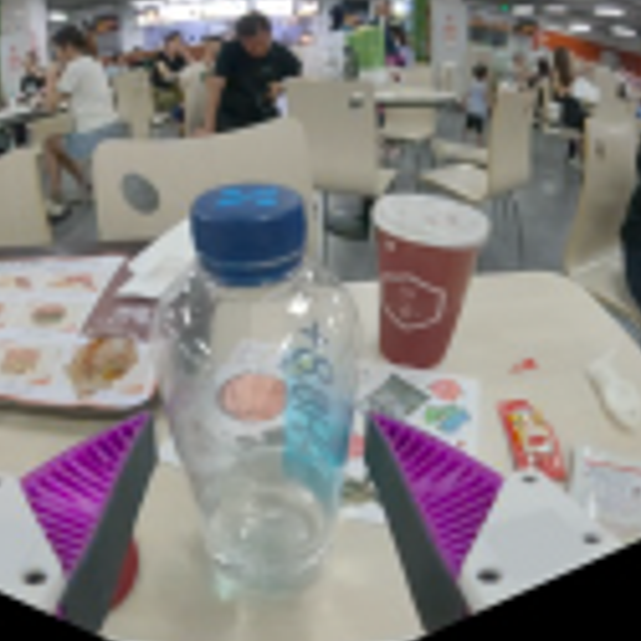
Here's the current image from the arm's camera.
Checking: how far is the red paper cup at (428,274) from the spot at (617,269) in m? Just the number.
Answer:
1.093
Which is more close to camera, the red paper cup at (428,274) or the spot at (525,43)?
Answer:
red paper cup at (428,274)
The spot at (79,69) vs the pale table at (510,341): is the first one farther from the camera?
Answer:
yes
